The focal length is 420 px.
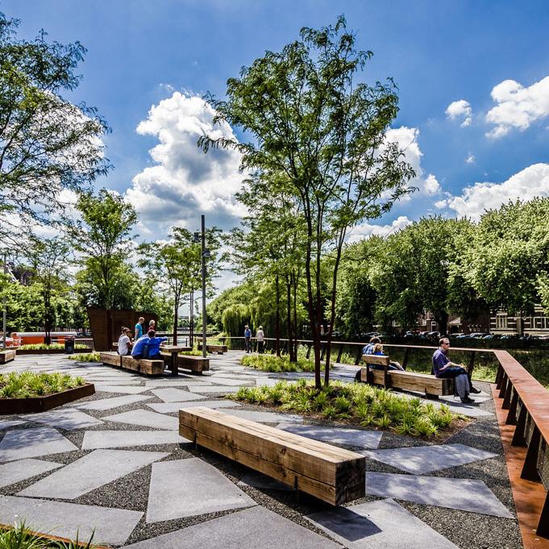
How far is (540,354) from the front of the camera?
2384 centimetres

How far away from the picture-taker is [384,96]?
8117 millimetres

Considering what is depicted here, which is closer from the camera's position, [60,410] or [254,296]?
[60,410]

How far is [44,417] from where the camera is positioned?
6676 mm

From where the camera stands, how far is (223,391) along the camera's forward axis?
9.41m

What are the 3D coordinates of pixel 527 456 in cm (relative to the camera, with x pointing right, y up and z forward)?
(253, -182, 424)

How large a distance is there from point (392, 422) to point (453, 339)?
34108 mm

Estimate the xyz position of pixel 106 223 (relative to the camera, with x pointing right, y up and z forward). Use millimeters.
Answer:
(-7505, 2262, 18859)

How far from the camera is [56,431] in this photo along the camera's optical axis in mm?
5820

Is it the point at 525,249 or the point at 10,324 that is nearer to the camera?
the point at 525,249

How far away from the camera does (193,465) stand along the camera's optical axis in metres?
4.46

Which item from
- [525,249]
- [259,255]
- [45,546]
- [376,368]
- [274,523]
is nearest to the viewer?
[45,546]

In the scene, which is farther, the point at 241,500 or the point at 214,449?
the point at 214,449

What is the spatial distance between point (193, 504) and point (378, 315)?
1337 inches

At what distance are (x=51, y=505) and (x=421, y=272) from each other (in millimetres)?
32852

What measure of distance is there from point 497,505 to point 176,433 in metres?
3.90

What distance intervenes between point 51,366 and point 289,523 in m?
14.2

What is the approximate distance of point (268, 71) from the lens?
25.9ft

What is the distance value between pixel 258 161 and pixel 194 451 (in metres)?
5.46

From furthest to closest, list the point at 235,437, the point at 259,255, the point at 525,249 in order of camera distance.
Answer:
the point at 525,249, the point at 259,255, the point at 235,437

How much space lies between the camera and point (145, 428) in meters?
6.00

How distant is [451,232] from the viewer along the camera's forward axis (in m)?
33.8

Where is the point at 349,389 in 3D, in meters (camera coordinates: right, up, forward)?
(1.45, -2.23, 8.20)
